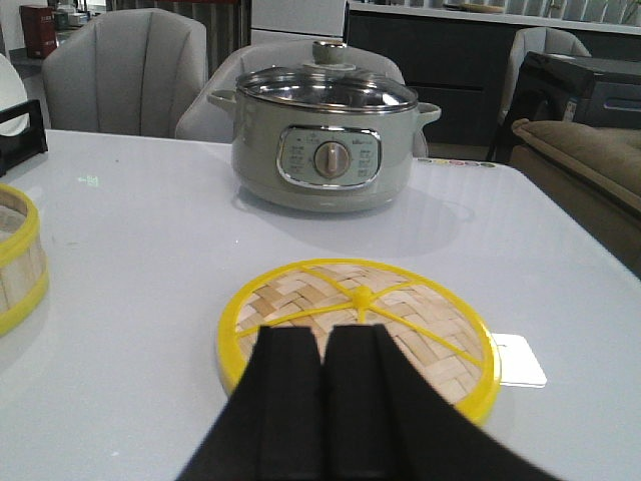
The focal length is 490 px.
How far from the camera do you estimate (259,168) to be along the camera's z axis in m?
0.595

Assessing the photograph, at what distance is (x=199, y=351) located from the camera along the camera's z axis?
382 millimetres

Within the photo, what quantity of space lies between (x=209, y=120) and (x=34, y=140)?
0.991 feet

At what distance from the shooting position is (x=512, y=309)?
47.1cm

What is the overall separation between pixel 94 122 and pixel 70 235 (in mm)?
1077

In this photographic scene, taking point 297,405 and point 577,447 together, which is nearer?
point 297,405

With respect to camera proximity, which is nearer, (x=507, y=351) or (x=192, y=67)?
(x=507, y=351)

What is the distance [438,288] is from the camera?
454 millimetres

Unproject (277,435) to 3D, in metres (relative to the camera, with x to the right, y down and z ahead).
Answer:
(-0.006, 0.033, 0.079)

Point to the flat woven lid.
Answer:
(381, 321)

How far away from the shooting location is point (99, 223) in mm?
559

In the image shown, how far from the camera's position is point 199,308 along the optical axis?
0.431m

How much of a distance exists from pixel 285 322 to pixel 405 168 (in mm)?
327

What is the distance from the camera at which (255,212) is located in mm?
617

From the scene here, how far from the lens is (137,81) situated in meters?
1.449

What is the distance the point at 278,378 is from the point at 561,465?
0.982 ft

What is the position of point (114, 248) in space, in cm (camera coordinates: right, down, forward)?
(-20.9, 2.0, 51.3)

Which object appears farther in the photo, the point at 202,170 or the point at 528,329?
the point at 202,170
